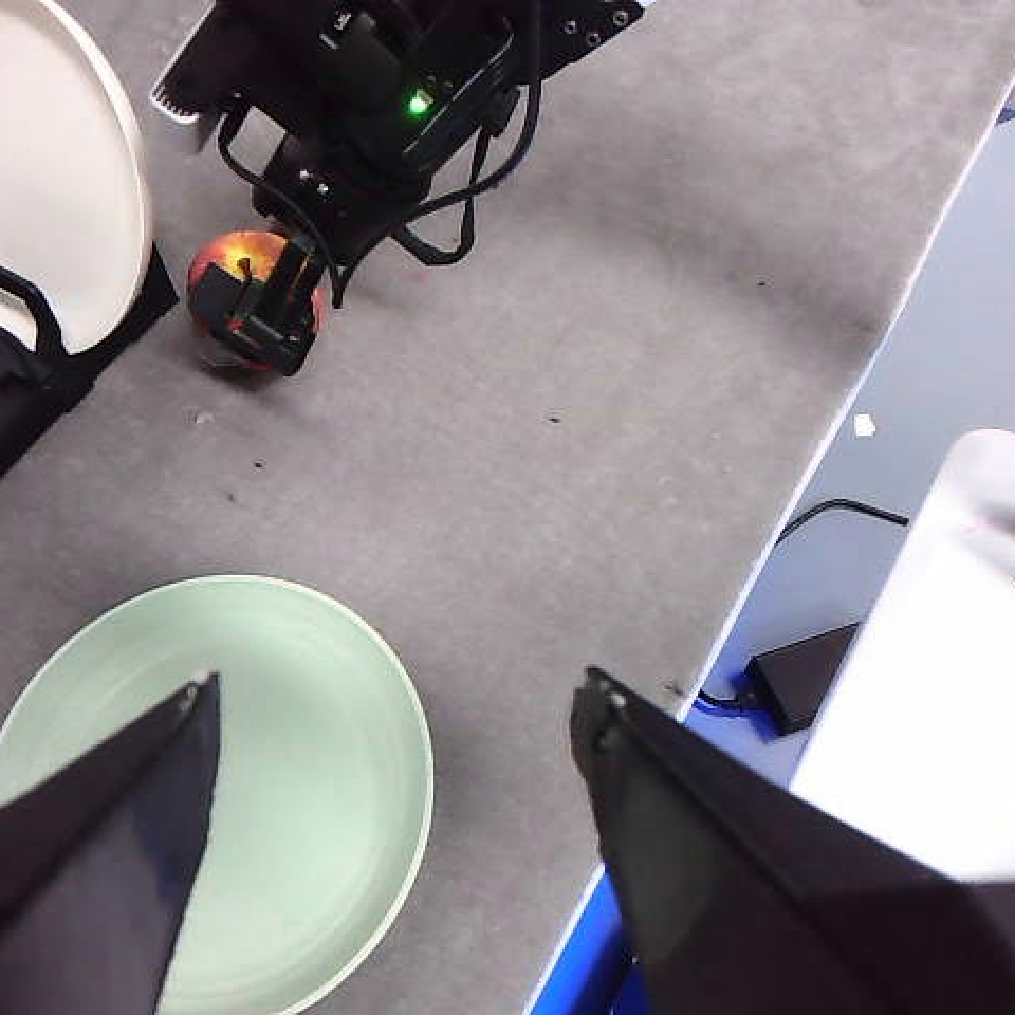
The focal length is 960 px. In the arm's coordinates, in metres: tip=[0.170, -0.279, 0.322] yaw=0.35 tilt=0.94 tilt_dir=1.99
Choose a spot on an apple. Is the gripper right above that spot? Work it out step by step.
Apple: pixel (227, 254)
Spot straight below the gripper: (475, 992)
Error right in the picture ≈ -0.117 m
Error up in the picture ≈ 0.359 m
Picture right, in the arm's axes = (cos(yaw), sin(yaw)) = (cos(0.35), sin(0.35)) = (0.939, 0.343)
Picture up, in the arm's axes = (-sin(yaw), cos(yaw)) = (-0.343, 0.939)
Move = error right * picture right + error up * picture up = -0.117 * (0.939, 0.343) + 0.359 * (-0.343, 0.939) = (-0.233, 0.297) m
Target = tip + move = (0.170, -0.279) + (-0.233, 0.297) = (-0.063, 0.018) m
Distance to move = sqrt((-0.233)^2 + 0.297^2) = 0.377 m
Lined up (within 0.02 m)? 0.377 >= 0.02, so no
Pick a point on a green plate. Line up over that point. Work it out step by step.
Green plate: pixel (311, 794)
Spot straight below the gripper: (475, 992)
Error right in the picture ≈ -0.069 m
Error up in the picture ≈ 0.080 m
Picture right, in the arm's axes = (cos(yaw), sin(yaw)) = (cos(0.35), sin(0.35)) = (0.939, 0.343)
Picture up, in the arm's axes = (-sin(yaw), cos(yaw)) = (-0.343, 0.939)
Move = error right * picture right + error up * picture up = -0.069 * (0.939, 0.343) + 0.080 * (-0.343, 0.939) = (-0.092, 0.051) m
Target = tip + move = (0.170, -0.279) + (-0.092, 0.051) = (0.078, -0.228) m
Distance to move = sqrt((-0.092)^2 + 0.051^2) = 0.105 m
Lined up before moving (within 0.02 m)? 0.105 >= 0.02, so no
